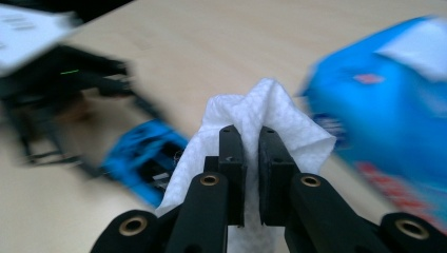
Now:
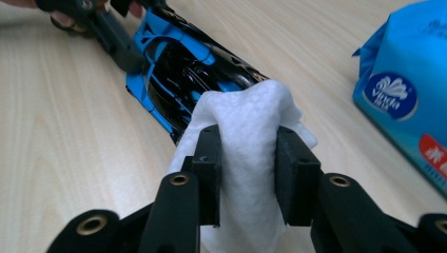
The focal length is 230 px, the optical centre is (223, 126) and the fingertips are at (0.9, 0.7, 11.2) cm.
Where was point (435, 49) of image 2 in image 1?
[350, 93]
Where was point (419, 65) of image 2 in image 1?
[345, 106]
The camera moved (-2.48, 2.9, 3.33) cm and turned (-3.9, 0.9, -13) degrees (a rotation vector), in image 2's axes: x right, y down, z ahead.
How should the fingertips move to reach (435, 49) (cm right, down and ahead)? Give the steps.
Same point in image 1: (350, 93)
Lens distortion: small
Corrected for the turn = (350, 93) rotated by (3.9, -0.9, 13) degrees = (352, 107)
Shift in x = 352 − 435 = -83 px
Pixels from centre = 352 − 223 = 129 px
Depth = (focal length × move right − pixels from centre × move ahead) / shift = (230 × (-2.48) − 129 × 3.33) / (-83) = (-570.4 − 429.57) / (-83) = -999.97 / (-83) = 12.0 cm
Right of the camera ≈ 11.2 cm
Down from the camera ≈ -4.1 cm
From the fingertips = (right, down, depth) − fingertips = (11.2, -4.1, 12.0) − (0.9, 0.7, 11.2) = (10.3, -4.8, 0.8) cm
Between the fingers? no
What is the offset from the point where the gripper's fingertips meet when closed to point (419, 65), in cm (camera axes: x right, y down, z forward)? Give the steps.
Same point in image 1: (345, 106)
Lens distortion: small
Corrected for the turn = (345, 106) rotated by (3.9, -0.9, 13) degrees = (344, 118)
Shift in x = 344 − 419 = -75 px
Pixels from centre = 344 − 223 = 121 px
Depth = (focal length × move right − pixels from centre × move ahead) / shift = (230 × (-2.48) − 121 × 3.33) / (-75) = (-570.4 − 402.93) / (-75) = -973.33 / (-75) = 13.0 cm
Right of the camera = (x − centre x) × depth / focal length = (419 − 223) × 13.0 / 230 = 11.1 cm
Down from the camera = (y − centre y) × depth / focal length = (65 − 126) × 13.0 / 230 = -3.4 cm
From the fingertips = (right, down, depth) − fingertips = (11.1, -3.4, 13.0) − (0.9, 0.7, 11.2) = (10.2, -4.1, 1.8) cm
Between the fingers? no
